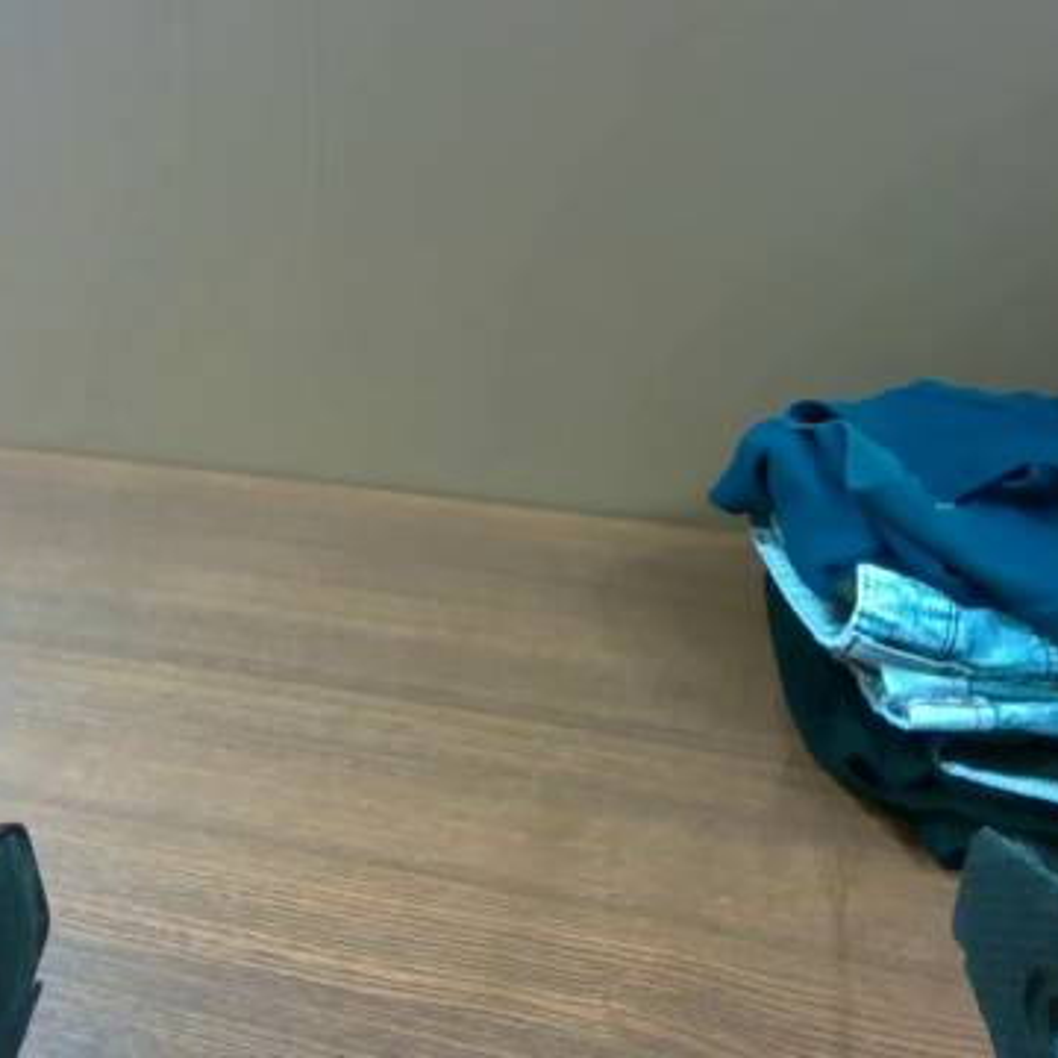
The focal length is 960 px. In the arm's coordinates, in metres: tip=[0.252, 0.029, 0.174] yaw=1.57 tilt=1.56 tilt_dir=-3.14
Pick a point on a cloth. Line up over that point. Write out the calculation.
Cloth: pixel (1038, 501)
Spot straight below the gripper: below the image
Offset right in the image ~ 0.233 m
Offset up in the image ~ 0.319 m
Image right, in the arm's axes = (cos(yaw), sin(yaw)) = (cos(1.57), sin(1.57)) = (0.001, 1.000)
Image up, in the arm's axes = (-sin(yaw), cos(yaw)) = (-1.000, 0.001)
Move = offset right * image right + offset up * image up = 0.233 * (0.001, 1.000) + 0.319 * (-1.000, 0.001) = (-0.319, 0.233) m
Target = tip + move = (0.252, 0.029) + (-0.319, 0.233) = (-0.067, 0.262) m
Length of the move = sqrt((-0.319)**2 + 0.233**2) = 0.395 m
Lined up before the move (within 0.02 m)? 0.395 >= 0.02, so no
